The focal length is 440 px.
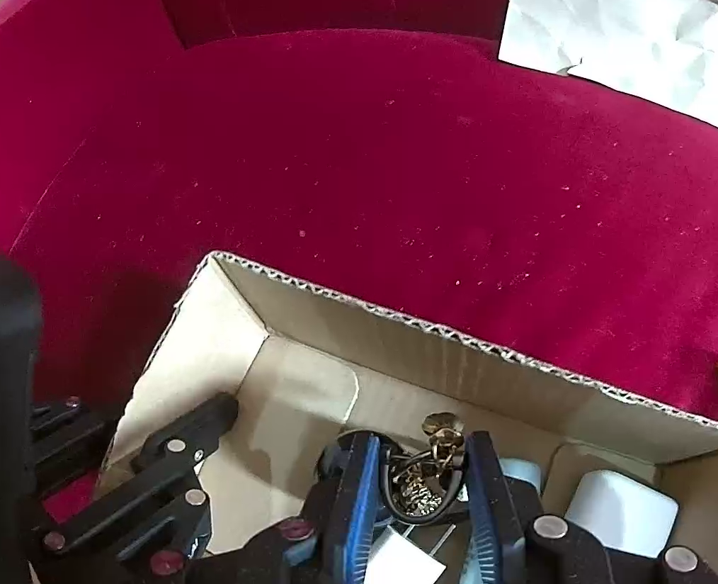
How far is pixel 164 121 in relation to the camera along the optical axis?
329 mm

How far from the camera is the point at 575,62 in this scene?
0.887 ft

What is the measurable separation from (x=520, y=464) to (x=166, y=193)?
0.275 m

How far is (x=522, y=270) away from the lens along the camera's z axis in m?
0.207

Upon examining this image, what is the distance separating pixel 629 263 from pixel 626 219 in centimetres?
3.0

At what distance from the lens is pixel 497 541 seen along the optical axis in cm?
6.9

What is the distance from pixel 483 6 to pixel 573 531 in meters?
0.387

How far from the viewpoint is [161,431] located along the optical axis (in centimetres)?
14.9

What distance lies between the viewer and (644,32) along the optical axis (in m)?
0.241

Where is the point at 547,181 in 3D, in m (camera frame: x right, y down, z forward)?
(0.107, -0.066, 0.229)

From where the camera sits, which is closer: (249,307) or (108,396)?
(249,307)

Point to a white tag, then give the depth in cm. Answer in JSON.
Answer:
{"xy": [401, 579], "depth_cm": 13.1}

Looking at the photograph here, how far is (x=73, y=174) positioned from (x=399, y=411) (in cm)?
35.9

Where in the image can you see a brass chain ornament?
(420,490)

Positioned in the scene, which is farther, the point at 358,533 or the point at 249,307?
the point at 249,307

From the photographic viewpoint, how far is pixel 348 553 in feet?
0.232

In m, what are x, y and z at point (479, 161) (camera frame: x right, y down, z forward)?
(0.069, -0.079, 0.244)

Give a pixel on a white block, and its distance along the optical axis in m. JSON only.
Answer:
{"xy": [626, 512], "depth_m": 0.122}

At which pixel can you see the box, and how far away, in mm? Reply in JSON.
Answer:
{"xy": [442, 335], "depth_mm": 129}

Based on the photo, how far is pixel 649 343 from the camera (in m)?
0.176

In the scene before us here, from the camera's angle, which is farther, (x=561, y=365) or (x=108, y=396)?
(x=108, y=396)
